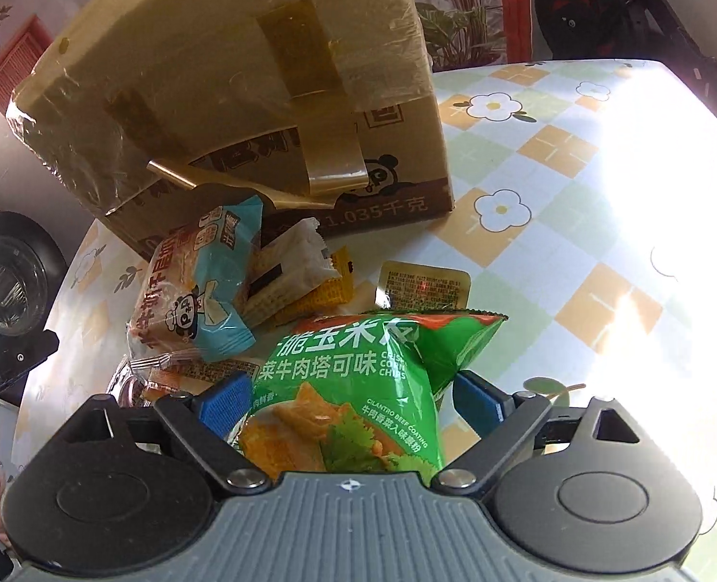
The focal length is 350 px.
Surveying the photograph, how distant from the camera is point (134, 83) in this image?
0.490 ft

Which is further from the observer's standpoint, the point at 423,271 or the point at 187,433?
the point at 423,271

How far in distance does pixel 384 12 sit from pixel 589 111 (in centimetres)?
26.0

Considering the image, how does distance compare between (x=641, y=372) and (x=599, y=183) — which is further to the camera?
(x=599, y=183)

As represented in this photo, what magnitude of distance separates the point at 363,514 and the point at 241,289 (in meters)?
0.187

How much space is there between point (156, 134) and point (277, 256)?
11.7 cm

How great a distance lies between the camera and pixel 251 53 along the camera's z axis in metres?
0.145

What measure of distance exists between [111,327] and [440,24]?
0.892 m

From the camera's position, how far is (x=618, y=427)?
2.70 inches

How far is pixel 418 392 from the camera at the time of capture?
0.107 metres

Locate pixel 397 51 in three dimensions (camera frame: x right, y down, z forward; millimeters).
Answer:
(20, -119, 148)

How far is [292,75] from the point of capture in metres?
0.158

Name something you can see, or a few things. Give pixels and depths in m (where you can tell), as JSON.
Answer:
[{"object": "bread pack", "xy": [195, 302], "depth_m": 0.187}, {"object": "dark machine", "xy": [7, 278]}, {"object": "green corn chips bag", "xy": [353, 383], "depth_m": 0.107}]

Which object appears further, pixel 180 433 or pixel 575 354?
pixel 575 354

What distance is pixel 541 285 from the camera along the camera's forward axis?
0.202 metres

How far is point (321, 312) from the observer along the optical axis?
240 mm

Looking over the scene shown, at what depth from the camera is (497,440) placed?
69 mm

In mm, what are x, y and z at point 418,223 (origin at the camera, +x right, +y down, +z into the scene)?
(44, -49, 257)
